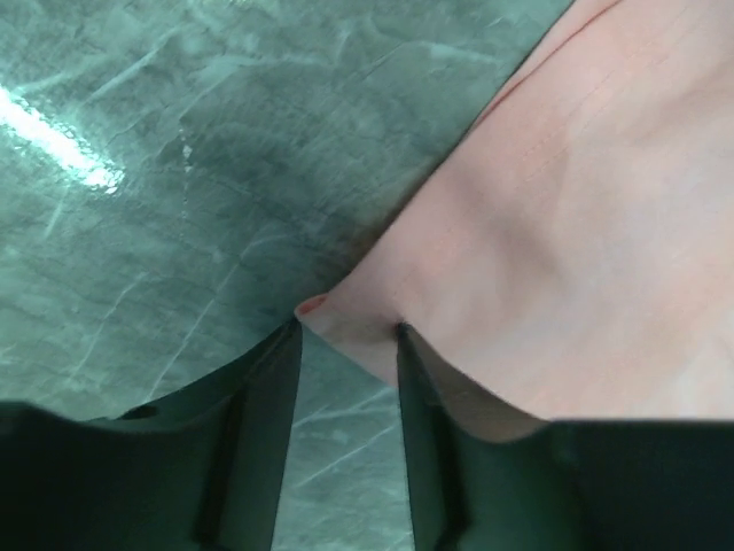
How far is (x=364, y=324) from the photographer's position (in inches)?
6.19

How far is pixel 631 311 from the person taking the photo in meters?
0.200

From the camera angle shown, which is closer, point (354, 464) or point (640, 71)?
point (640, 71)

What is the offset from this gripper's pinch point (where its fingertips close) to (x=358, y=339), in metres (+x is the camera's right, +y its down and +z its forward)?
(0.003, 0.004, 0.011)

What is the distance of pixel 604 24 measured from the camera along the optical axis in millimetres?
139

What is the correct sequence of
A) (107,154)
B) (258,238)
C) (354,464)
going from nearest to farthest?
(107,154)
(258,238)
(354,464)

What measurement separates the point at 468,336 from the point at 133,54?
5.41 inches

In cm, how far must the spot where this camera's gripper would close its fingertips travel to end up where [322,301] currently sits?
1.3

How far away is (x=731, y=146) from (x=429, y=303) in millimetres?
134

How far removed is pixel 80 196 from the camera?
116mm

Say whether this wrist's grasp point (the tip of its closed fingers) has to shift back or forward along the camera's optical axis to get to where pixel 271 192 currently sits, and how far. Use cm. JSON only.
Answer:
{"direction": "back", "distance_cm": 1.9}

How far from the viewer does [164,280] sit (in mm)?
132

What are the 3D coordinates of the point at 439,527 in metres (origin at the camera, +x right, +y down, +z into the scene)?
(0.012, 0.039, 0.069)

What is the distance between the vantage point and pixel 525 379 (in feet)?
0.647

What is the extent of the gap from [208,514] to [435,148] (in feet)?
0.377

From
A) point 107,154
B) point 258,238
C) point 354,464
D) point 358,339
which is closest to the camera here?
point 107,154

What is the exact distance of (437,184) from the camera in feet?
0.472

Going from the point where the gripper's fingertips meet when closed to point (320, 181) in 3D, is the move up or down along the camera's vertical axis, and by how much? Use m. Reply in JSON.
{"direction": "up", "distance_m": 0.046}

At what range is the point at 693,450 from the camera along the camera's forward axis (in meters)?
0.032

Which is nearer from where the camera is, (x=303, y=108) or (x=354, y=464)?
(x=303, y=108)

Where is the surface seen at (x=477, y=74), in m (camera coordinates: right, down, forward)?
(0.034, -0.061, 0.134)

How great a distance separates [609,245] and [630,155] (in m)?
0.034

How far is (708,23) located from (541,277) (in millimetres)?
100

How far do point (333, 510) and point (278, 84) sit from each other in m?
0.174

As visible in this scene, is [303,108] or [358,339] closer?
[303,108]

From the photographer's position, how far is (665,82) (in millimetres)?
155

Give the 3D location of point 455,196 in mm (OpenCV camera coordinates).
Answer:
(30, -27, 148)
